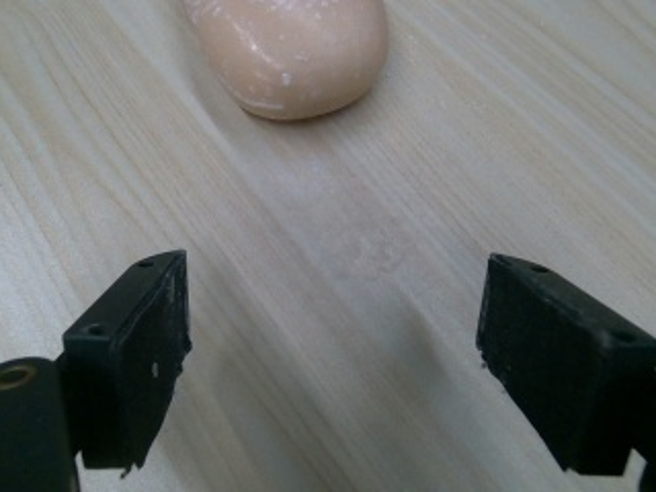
Need depth of the soap at (294, 50) from the camera. Measure in centimeters. No need to be exact. Format: JSON
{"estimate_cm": 12}

Give the depth of the spot at pixel (134, 126) relative to the camera. Measure in centimeters. No need to be exact. Format: JSON
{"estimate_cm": 13}

How far do you reckon the soap at (294, 50) is from the spot at pixel (361, 437)? Measure in centimeters. No need to be exact. Format: JSON
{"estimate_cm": 10}

distance from camera to the spot at pixel (220, 144)? Measure in centimeters. No need to be exact. Format: JSON
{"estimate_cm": 13}

What's the z-distance of the spot at pixel (361, 437) from the camera? Measure in centimeters. No need to be exact. Format: JSON
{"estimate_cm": 12}

